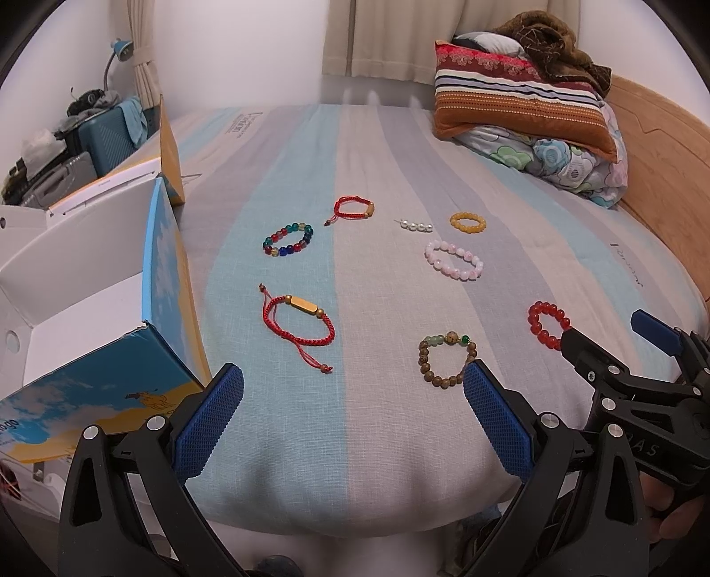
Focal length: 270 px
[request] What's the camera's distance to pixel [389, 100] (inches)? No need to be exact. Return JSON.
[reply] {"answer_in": 41}
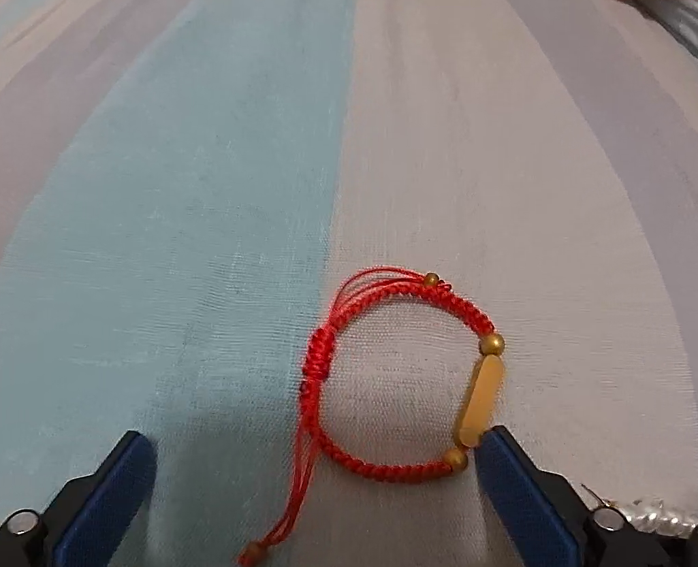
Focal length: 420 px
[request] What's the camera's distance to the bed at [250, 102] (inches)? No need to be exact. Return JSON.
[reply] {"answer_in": 8}
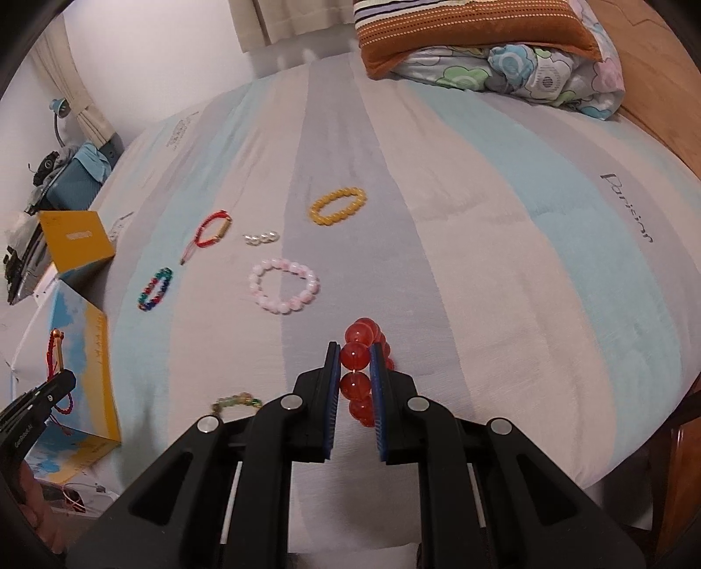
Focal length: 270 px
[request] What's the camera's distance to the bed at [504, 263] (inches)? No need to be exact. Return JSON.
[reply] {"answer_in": 10}
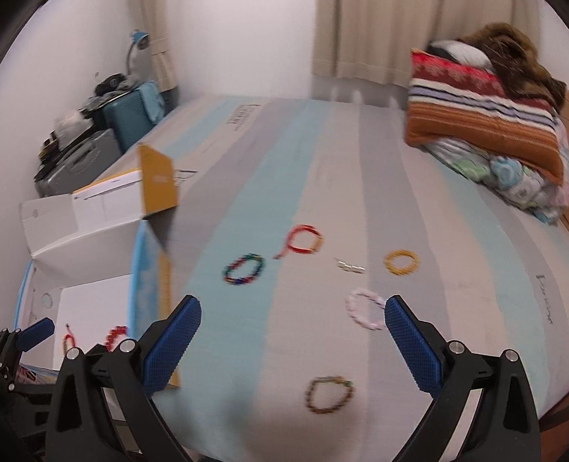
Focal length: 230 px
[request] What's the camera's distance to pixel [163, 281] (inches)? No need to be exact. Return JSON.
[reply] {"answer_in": 13}
